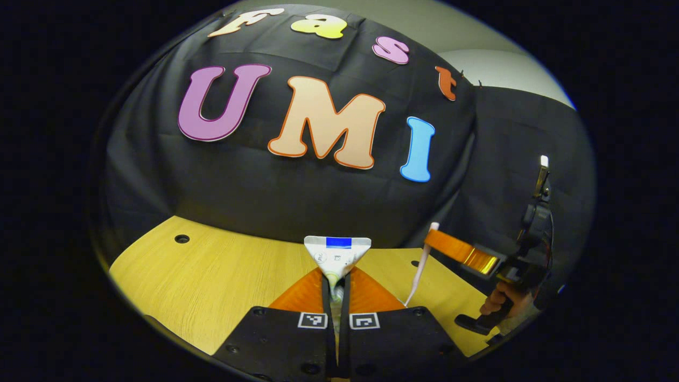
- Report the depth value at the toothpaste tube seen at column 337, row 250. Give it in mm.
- 121 mm
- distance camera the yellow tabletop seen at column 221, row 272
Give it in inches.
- 12.4 in
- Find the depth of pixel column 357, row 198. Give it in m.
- 0.606 m
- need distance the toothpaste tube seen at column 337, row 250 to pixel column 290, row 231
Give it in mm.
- 499 mm
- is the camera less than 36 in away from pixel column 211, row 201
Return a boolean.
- True
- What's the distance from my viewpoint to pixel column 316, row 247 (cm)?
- 12.2 cm
